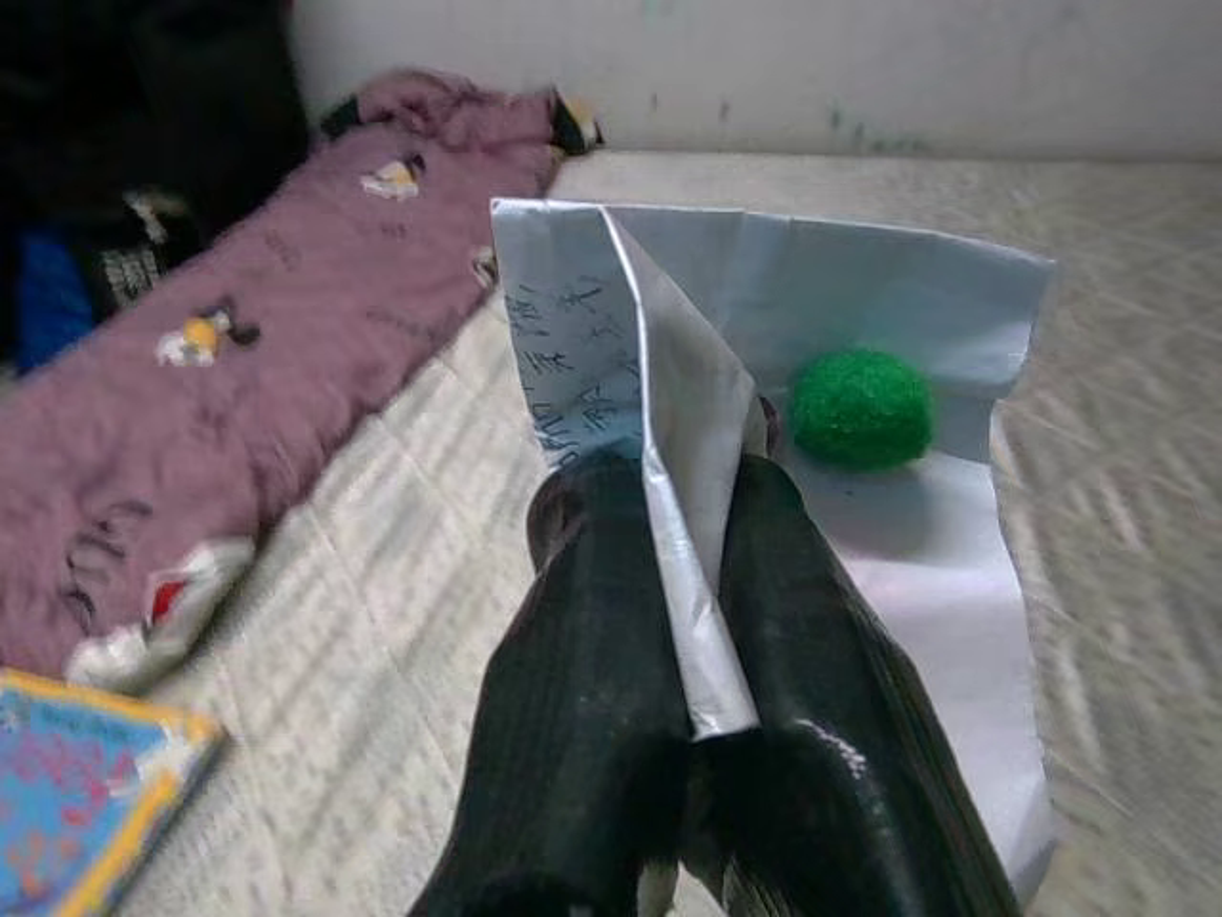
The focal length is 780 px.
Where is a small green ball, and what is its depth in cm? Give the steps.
Location: (863, 409)
Opposite edges: (785, 409), (932, 409)
Span in pixels = 932 − 785 = 147 px
Physical span ≈ 2.1 cm
Depth = focal length × physical span / span in pixels = 780 × 2.1 / 147 = 11.1 cm
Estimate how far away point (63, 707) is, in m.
0.491
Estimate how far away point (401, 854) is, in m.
0.427
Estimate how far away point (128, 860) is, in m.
0.423
